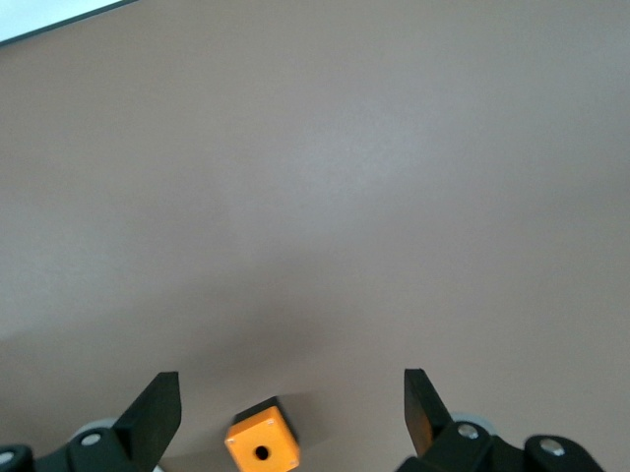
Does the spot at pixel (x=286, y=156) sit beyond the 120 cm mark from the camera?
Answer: nope
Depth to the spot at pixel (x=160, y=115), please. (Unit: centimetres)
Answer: approximately 52.8 cm
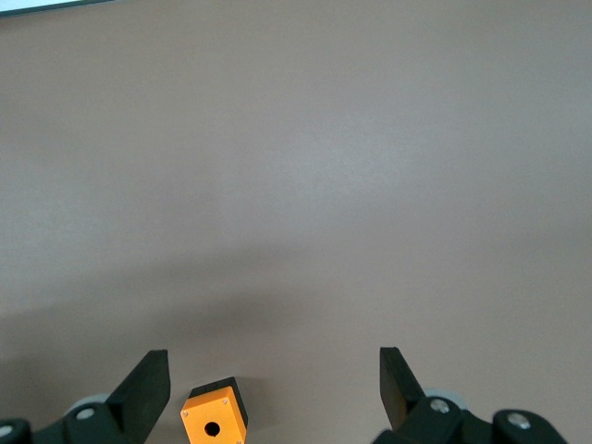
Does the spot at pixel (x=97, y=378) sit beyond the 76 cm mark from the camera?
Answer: nope
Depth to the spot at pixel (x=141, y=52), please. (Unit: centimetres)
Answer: approximately 52.8 cm
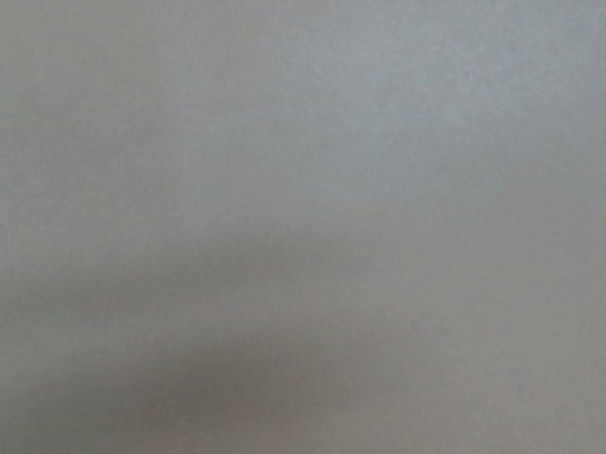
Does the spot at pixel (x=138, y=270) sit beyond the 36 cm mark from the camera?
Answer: yep
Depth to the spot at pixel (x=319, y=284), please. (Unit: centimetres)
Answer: approximately 55.7 cm
